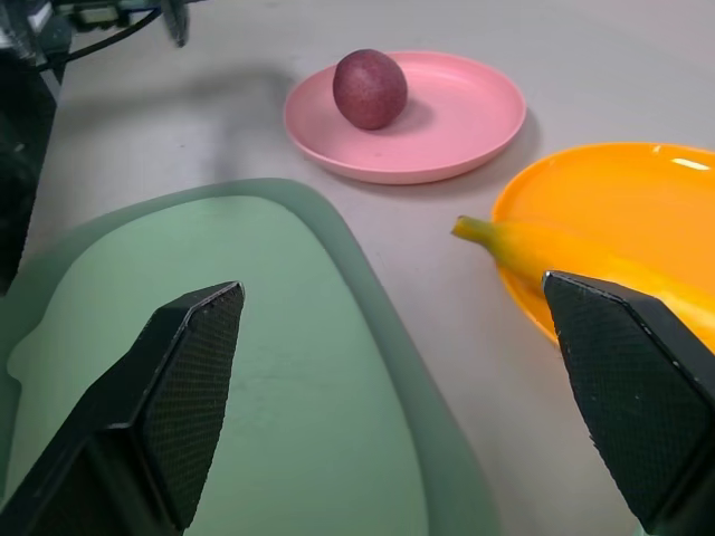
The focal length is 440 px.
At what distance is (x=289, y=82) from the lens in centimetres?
45.5

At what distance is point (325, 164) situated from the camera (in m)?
0.324

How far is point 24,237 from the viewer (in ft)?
1.067

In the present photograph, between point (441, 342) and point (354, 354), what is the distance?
0.045m

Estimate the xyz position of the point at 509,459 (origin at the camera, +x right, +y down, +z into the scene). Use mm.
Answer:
(67, 81, 185)

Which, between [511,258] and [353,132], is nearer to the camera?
[511,258]

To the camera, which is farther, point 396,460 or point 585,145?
point 585,145

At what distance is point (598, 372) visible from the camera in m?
0.080

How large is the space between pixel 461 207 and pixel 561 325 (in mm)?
212

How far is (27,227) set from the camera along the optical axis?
0.334 metres

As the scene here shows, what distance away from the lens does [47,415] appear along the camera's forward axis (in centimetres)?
21.2

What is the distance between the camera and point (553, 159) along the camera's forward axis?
1.008ft

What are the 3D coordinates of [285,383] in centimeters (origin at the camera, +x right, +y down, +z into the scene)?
(-3.2, 5.7, 21.5)

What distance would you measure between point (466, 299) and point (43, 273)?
0.872 ft

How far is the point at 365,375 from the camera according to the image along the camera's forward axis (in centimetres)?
21.4

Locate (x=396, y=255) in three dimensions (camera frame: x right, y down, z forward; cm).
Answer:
(2.7, -0.7, 27.3)

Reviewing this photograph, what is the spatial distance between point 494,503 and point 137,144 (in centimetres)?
38.7

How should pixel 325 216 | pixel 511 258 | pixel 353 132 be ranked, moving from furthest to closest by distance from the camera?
pixel 353 132 → pixel 325 216 → pixel 511 258

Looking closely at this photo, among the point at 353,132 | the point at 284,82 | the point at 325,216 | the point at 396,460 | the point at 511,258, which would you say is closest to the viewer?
the point at 396,460

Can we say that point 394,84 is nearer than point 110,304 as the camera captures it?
No

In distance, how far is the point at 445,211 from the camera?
0.296 meters

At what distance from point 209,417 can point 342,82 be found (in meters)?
0.329

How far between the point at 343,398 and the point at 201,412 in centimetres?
13.9
